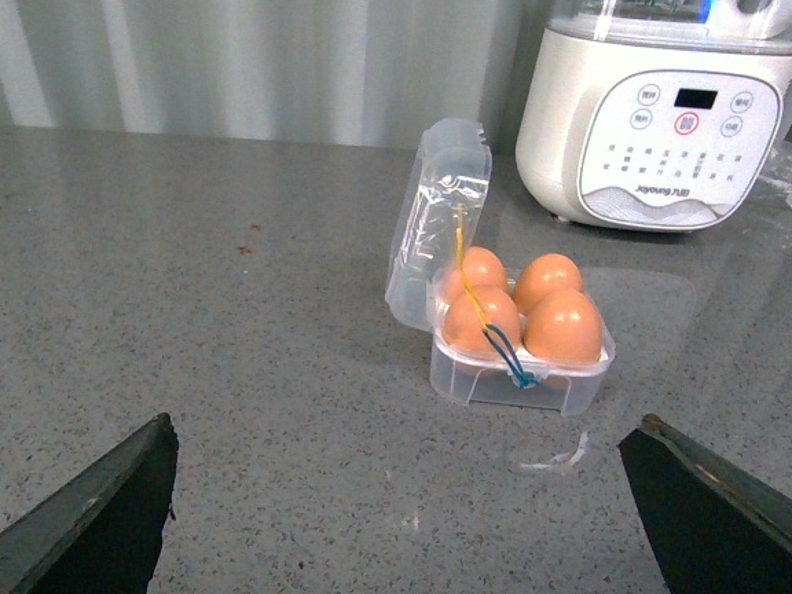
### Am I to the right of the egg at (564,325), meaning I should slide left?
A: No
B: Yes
A

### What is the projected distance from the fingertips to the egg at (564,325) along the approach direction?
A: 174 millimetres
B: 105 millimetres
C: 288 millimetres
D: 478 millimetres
A

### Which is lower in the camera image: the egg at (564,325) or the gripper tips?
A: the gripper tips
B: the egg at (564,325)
A

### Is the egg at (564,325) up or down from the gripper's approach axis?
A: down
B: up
A

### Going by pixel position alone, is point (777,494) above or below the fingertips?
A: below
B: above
A

